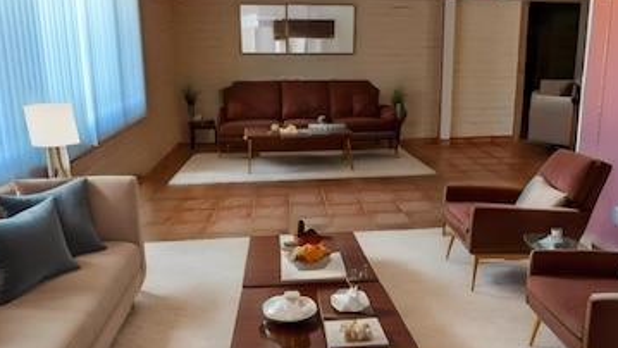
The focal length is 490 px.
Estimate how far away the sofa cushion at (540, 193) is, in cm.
329.6
